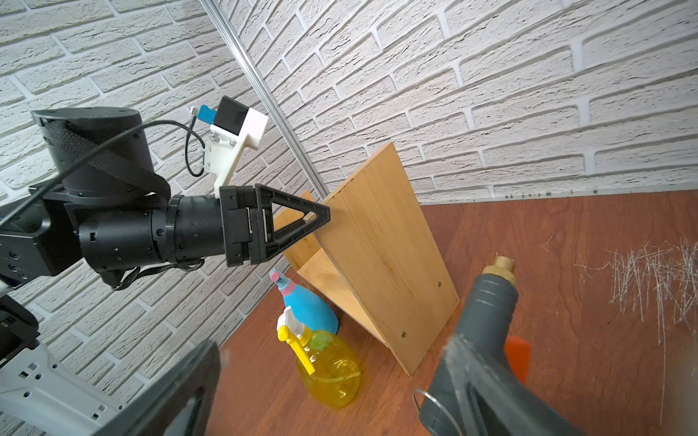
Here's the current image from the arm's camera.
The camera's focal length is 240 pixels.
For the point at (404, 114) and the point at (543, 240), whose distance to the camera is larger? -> The point at (404, 114)
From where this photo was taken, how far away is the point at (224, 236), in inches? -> 8.2 in
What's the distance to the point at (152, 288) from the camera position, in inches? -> 26.7 in
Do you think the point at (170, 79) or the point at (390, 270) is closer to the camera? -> The point at (390, 270)
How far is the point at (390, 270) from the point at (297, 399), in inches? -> 12.2 in
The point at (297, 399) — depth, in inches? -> 17.9 in
